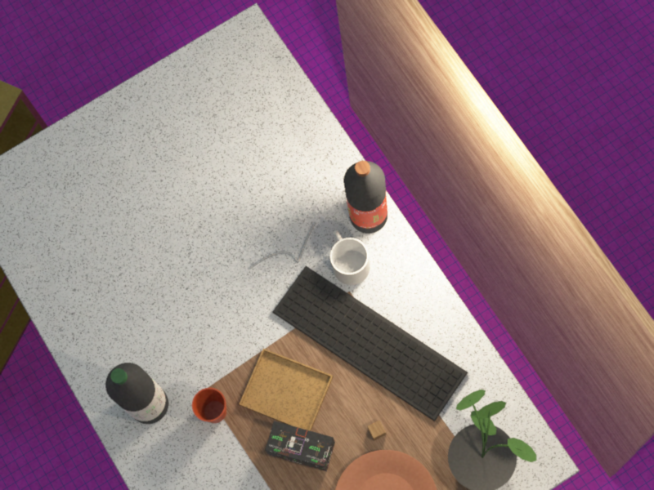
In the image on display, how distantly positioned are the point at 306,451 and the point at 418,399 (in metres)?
0.269

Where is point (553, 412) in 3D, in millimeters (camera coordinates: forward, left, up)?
(3834, -646, -476)

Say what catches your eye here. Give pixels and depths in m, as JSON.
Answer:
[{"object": "keyboard", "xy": [370, 343], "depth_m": 2.958}, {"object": "bottle", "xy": [366, 196], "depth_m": 2.824}]

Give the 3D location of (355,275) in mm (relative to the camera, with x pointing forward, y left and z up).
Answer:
(2949, -62, -67)

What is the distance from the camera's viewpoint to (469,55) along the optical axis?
13.718 ft

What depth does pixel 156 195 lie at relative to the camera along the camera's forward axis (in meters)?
3.116

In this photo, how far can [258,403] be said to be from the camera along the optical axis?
2949 millimetres

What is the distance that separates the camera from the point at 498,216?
3213 mm

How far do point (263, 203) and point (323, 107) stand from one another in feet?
0.895

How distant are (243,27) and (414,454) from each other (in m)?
1.100

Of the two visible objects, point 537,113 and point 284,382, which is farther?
point 537,113

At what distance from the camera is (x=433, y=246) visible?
400.6 cm

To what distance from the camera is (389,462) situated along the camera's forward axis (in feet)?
9.454

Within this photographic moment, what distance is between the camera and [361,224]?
2.993m

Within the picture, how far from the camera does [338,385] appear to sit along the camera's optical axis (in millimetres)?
2952

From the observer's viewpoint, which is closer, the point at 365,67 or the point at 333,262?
the point at 333,262

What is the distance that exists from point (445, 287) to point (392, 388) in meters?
0.260
